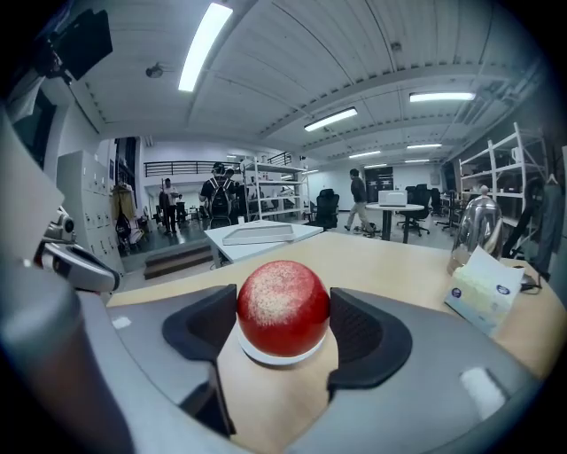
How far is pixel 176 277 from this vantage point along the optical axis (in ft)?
5.233

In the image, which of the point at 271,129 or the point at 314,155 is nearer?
the point at 271,129

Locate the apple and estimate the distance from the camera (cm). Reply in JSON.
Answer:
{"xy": [283, 305], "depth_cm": 7.2}

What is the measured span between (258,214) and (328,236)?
2.713m

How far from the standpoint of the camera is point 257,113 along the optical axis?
238.4cm

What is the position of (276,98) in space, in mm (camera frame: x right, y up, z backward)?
(-140, 2273, -1953)

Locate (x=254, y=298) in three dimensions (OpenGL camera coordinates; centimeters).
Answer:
(-1.9, -4.8, -7.7)

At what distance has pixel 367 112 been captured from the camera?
7.372 feet

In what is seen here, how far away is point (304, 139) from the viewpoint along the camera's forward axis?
393.9 centimetres

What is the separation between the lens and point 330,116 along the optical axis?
6.942ft

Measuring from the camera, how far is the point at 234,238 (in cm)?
64.6

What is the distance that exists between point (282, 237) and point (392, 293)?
498mm

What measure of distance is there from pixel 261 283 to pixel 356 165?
6.218 metres

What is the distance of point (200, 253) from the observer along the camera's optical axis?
221.7cm

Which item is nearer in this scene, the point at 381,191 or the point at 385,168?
the point at 381,191

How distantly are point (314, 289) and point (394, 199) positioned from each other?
2.444 m

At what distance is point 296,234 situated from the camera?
28.72 inches

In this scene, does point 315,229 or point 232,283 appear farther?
point 315,229
